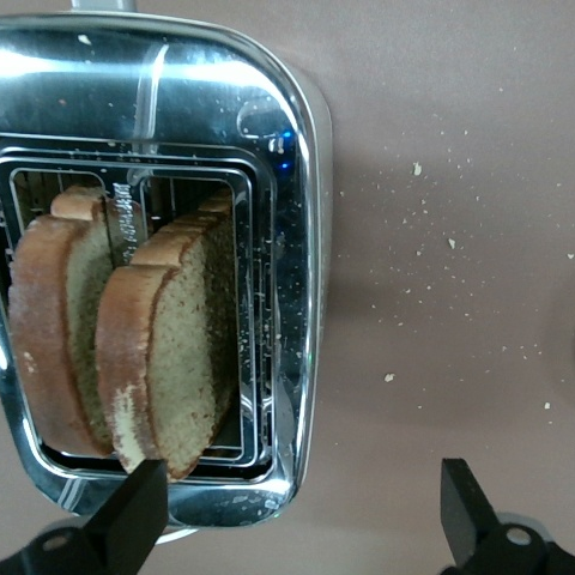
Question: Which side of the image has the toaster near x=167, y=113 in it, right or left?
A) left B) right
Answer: A

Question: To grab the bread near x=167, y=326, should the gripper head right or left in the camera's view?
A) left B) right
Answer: A

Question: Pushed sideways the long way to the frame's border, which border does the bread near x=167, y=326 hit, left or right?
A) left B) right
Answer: B

